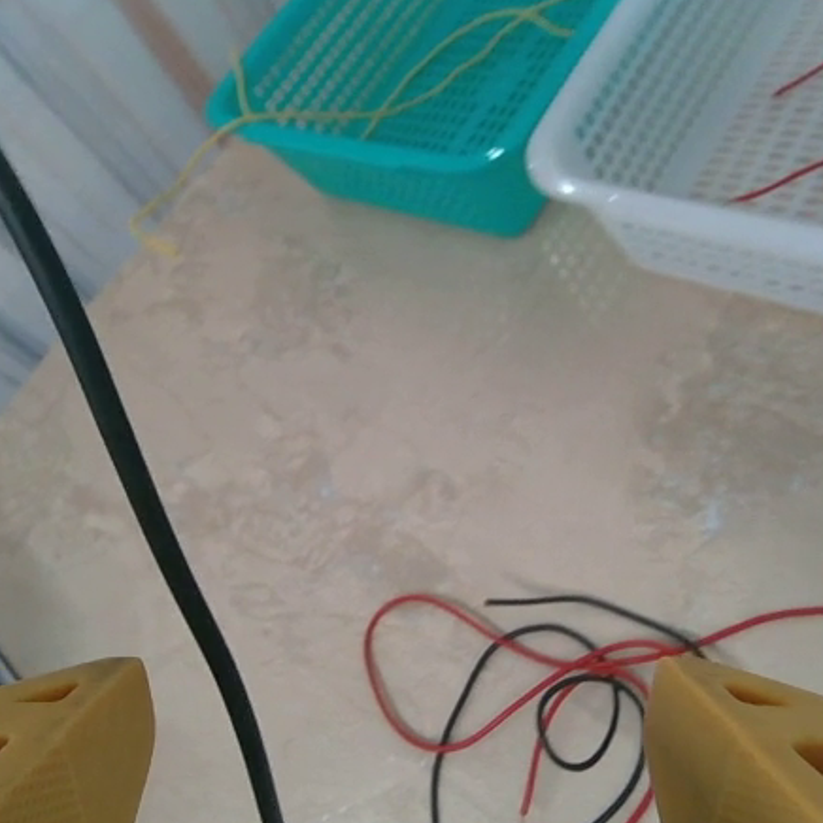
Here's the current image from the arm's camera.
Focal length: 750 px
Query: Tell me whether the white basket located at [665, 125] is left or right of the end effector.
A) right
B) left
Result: A
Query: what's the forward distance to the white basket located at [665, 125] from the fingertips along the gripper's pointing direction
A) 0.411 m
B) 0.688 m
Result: A
